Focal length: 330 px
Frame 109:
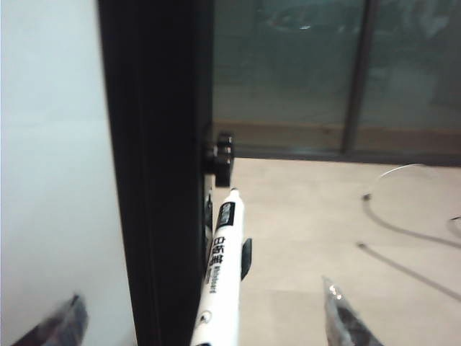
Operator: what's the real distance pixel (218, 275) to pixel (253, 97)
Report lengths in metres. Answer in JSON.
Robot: {"value_m": 2.05}
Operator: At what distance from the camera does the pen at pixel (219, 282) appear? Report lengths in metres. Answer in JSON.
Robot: {"value_m": 0.13}
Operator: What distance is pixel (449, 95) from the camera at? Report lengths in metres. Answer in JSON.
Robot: {"value_m": 2.14}
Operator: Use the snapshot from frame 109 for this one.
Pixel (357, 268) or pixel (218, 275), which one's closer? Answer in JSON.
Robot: {"value": "pixel (218, 275)"}
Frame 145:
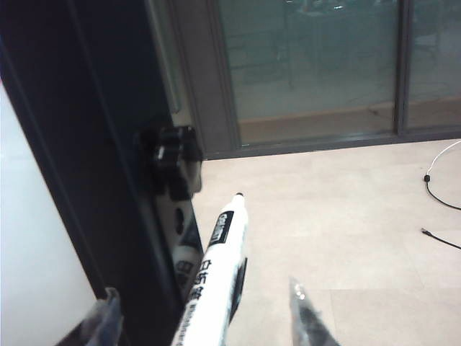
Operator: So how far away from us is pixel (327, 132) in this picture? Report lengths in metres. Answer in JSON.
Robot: {"value_m": 2.14}
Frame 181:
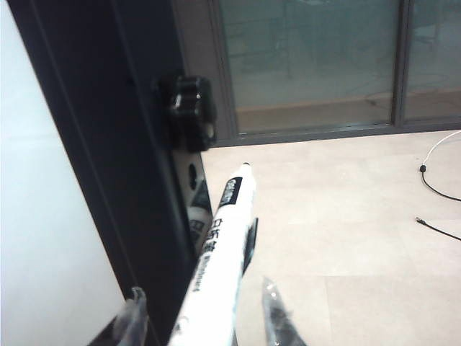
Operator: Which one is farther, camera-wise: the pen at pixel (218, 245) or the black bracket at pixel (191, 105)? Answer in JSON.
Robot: {"value": "pen"}
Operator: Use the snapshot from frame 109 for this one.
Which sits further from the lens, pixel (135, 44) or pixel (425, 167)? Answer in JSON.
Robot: {"value": "pixel (425, 167)"}
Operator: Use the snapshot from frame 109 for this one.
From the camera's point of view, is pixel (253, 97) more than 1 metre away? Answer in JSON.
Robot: {"value": true}
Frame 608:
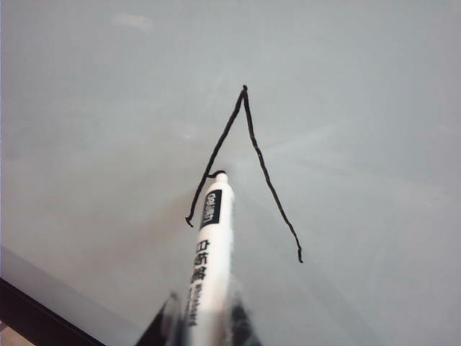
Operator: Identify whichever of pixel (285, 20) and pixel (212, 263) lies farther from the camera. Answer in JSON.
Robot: {"value": "pixel (285, 20)"}
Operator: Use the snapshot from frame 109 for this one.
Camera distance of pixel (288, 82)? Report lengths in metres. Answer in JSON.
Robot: {"value_m": 2.07}
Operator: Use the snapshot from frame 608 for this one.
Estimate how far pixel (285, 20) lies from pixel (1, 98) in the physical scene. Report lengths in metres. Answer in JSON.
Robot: {"value_m": 0.29}
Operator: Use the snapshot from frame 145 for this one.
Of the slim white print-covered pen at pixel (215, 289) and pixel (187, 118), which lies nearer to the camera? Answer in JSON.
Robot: {"value": "slim white print-covered pen at pixel (215, 289)"}
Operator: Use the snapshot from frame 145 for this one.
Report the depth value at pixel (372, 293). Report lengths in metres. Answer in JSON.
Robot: {"value_m": 1.13}
